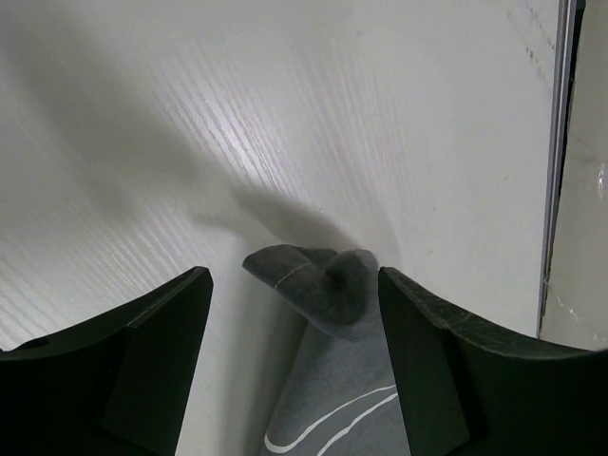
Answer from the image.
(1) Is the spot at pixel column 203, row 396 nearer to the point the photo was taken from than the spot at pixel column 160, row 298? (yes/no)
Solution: no
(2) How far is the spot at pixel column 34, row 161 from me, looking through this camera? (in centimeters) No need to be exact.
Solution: 14
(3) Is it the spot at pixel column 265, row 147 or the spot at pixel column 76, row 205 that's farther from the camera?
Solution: spot at pixel column 265, row 147
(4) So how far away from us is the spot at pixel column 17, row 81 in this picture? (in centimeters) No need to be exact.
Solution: 13
